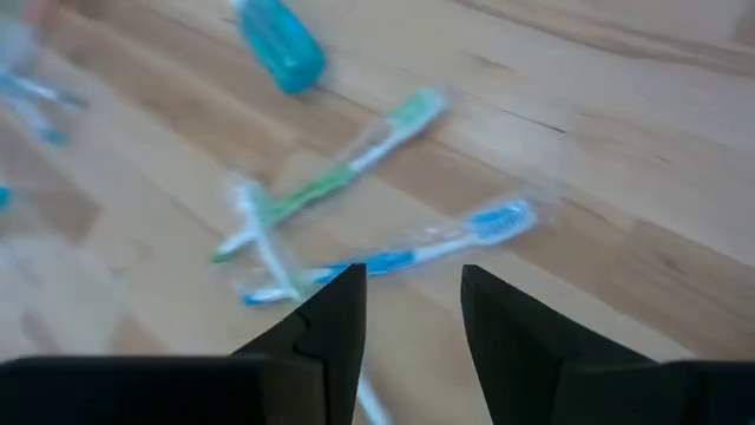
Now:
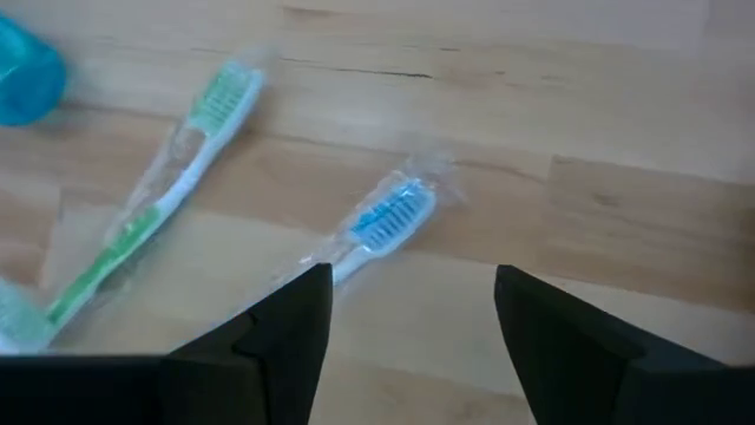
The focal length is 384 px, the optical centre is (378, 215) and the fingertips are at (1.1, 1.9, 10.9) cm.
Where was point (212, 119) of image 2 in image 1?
[403, 121]
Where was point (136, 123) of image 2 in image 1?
[354, 109]
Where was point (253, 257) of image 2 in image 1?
[399, 217]
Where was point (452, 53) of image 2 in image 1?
[586, 118]
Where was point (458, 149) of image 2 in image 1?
[565, 189]
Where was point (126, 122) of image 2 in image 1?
[347, 106]
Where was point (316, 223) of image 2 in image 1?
[447, 209]
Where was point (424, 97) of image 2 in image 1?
[555, 146]
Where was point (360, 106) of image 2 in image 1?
[504, 139]
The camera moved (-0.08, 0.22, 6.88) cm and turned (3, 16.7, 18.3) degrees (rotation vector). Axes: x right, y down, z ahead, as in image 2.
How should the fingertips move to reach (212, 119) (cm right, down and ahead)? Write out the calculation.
Same point in image 1: (403, 121)
Lens distortion: small
With the camera's turn undone = (403, 121) rotated by (-3, -16.7, -18.3) degrees = (263, 154)
Shift in x = 263 - 212 = 51 px
Pixels from centre = 263 - 378 = -115 px
Depth = (focal length · move right - pixels from centre · move ahead) / shift = (384 · (-0.08) - (-115) · 6.88) / 51 = (-30.72 - (-791.2)) / 51 = 760.48 / 51 = 14.9 cm
Right of the camera = (x - centre x) · depth / focal length = (212 - 378) · 14.9 / 384 = -6.4 cm
Down from the camera = (y - centre y) · depth / focal length = (119 - 215) · 14.9 / 384 = -3.7 cm
From the fingertips = (right, down, depth) - fingertips = (-6.4, -3.7, 14.9) - (1.1, 1.9, 10.9) = (-7.5, -5.6, 4.0) cm
Would closing now pinch that exact spot? no
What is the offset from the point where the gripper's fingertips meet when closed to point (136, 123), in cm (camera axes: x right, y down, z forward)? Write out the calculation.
Same point in image 1: (354, 109)
Lens distortion: small
With the camera's turn undone = (354, 109) rotated by (-3, -16.7, -18.3) degrees = (207, 155)
Shift in x = 207 - 136 = 71 px
Pixels from centre = 207 - 378 = -171 px
Depth = (focal length · move right - pixels from centre · move ahead) / shift = (384 · (-0.08) - (-171) · 6.88) / 71 = (-30.72 - (-1176.48)) / 71 = 1145.76 / 71 = 16.1 cm
Right of the camera = (x - centre x) · depth / focal length = (136 - 378) · 16.1 / 384 = -10.1 cm
Down from the camera = (y - centre y) · depth / focal length = (123 - 215) · 16.1 / 384 = -3.9 cm
From the fingertips = (right, down, depth) - fingertips = (-10.1, -3.9, 16.1) - (1.1, 1.9, 10.9) = (-11.2, -5.8, 5.2) cm
Would closing now pinch that exact spot? no
